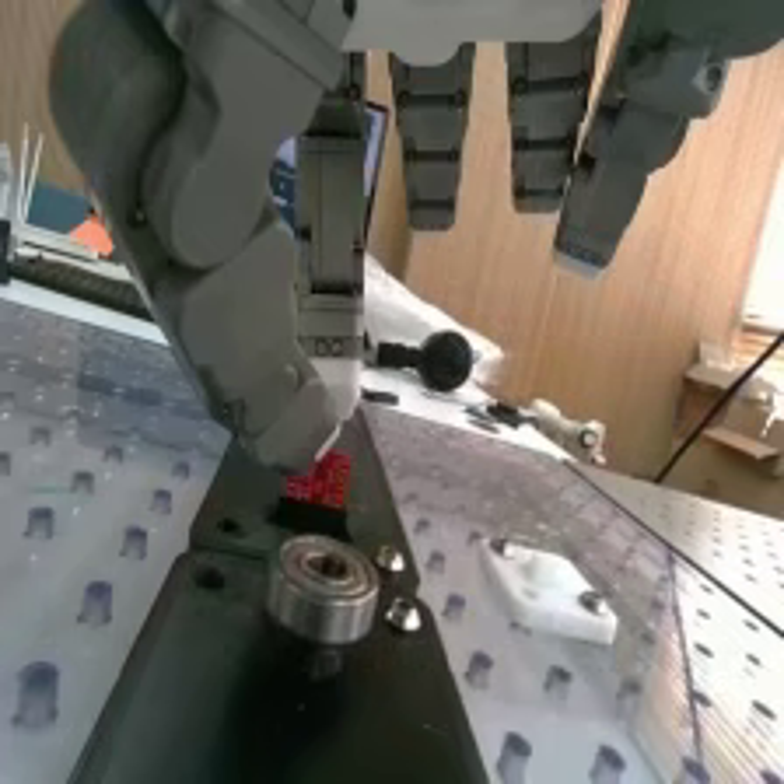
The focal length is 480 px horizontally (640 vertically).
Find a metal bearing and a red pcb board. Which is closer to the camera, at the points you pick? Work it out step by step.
Metal bearing: pixel (323, 586), depth ≈ 9.7 cm
Red pcb board: pixel (323, 477), depth ≈ 15.5 cm
Depths: 9.7 < 15.5
Closer to the camera: metal bearing
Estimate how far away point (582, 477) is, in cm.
38.2
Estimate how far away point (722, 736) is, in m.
0.136
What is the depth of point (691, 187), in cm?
292.4
